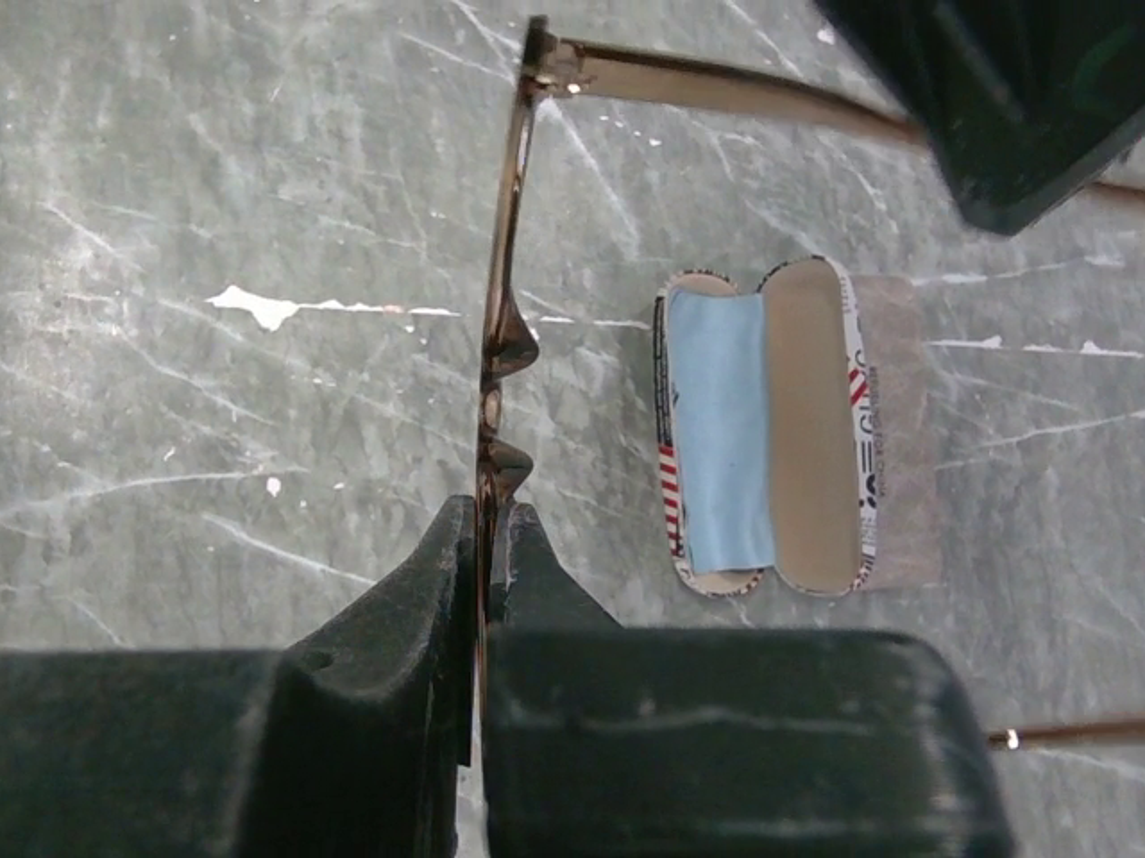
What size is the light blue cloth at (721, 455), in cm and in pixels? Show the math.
True size ≈ 13.8 cm
Edges: (714, 297), (726, 568)
Size in pixels = √((726 − 714)² + (568 − 297)²) = 271 px
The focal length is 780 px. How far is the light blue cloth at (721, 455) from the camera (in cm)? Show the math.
Depth = focal length × true size / size in pixels = 780 × 13.8 / 271 = 39.7 cm
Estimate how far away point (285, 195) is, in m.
0.366
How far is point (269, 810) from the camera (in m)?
0.034
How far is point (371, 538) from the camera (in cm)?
36.0
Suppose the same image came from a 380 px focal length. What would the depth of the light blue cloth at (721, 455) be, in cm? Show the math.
Depth = focal length × true size / size in pixels = 380 × 13.8 / 271 = 19.4 cm
